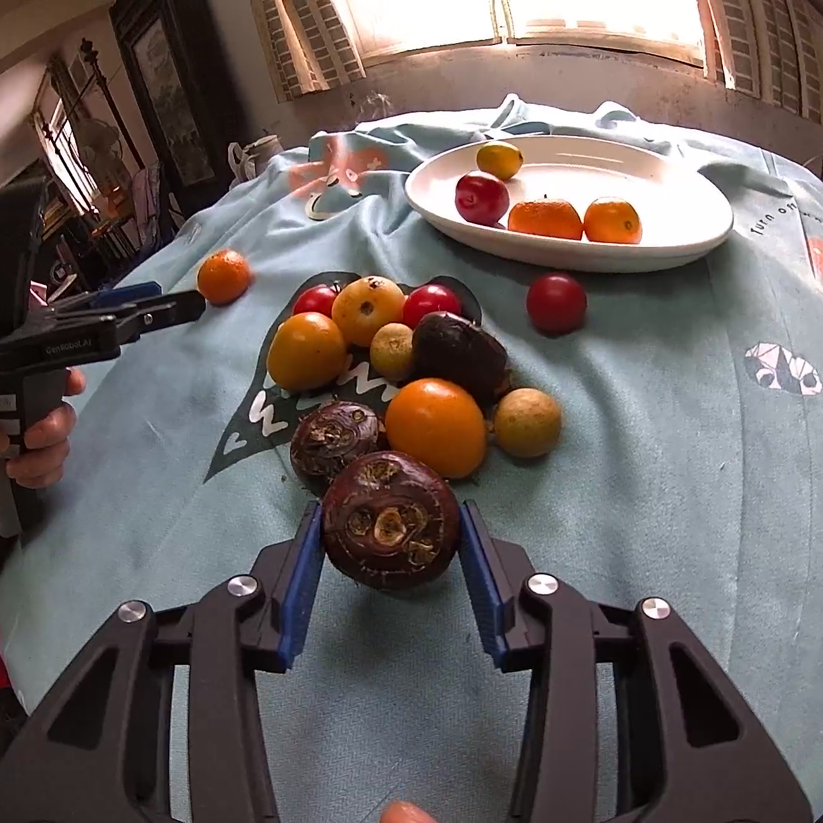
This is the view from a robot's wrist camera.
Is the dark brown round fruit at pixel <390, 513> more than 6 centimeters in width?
Nope
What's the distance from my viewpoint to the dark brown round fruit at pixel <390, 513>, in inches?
Estimated at 4.3 inches.
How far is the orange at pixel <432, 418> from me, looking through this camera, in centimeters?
Looks like 13.6 centimeters.
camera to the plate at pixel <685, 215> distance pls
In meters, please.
0.212 meters from the camera.
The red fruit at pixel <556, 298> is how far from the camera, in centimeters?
16.8 centimeters from the camera.
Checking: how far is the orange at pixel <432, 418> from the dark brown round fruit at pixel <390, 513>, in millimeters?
The distance is about 40 millimeters.
